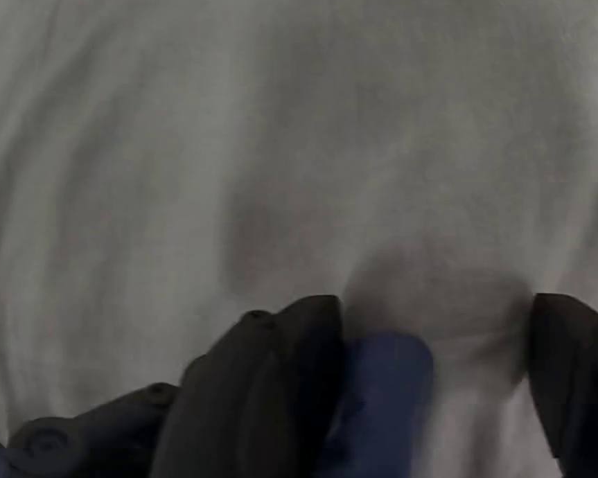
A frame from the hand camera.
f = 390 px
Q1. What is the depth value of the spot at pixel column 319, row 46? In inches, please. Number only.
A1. 5.1

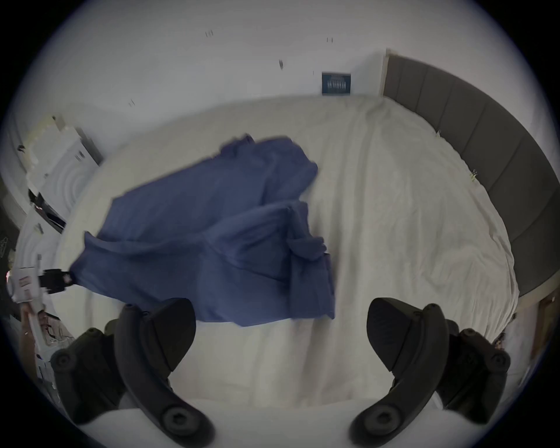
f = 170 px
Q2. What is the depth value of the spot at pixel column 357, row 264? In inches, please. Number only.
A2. 8.9

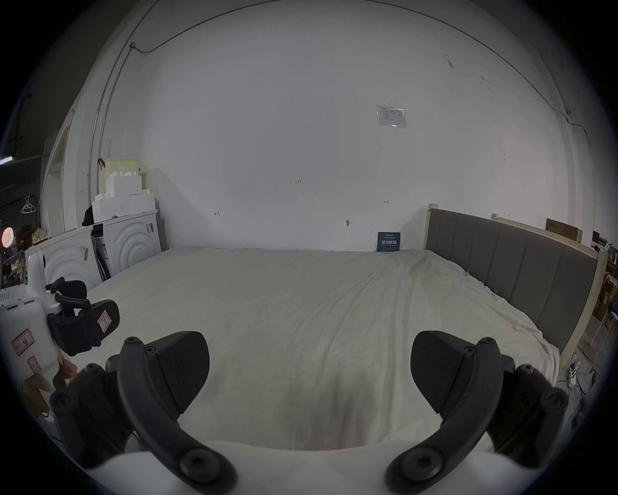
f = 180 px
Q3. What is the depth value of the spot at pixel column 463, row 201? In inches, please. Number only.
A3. 43.3

